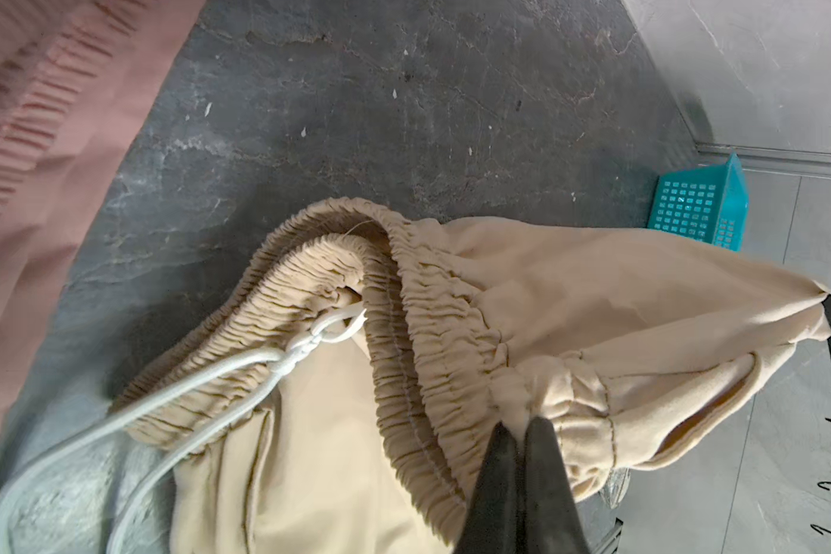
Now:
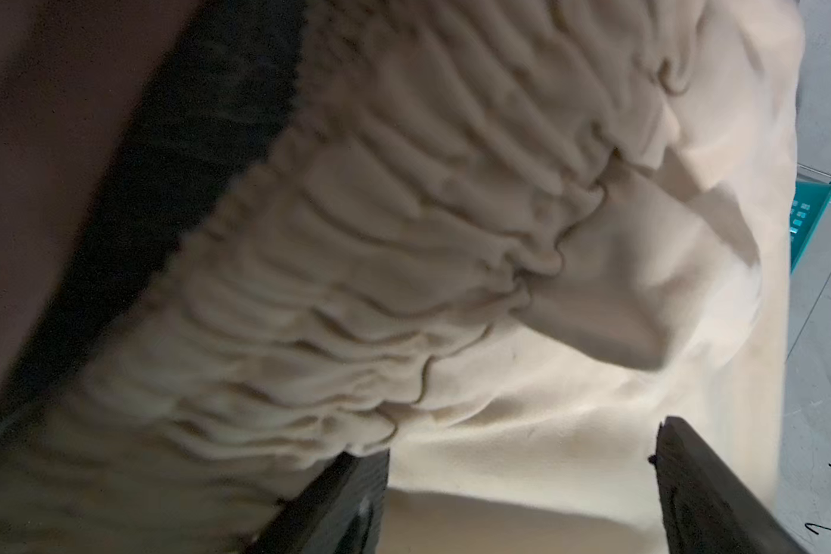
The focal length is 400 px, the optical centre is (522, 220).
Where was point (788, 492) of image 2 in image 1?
[803, 457]
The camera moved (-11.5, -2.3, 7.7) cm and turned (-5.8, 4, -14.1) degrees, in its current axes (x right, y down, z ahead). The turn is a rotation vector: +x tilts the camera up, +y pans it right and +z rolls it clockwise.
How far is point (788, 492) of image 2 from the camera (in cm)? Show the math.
Match in image 1: (803, 457)
Lens distortion: small, but non-square pixels can throw off triangulation
Depth: about 67.4 cm
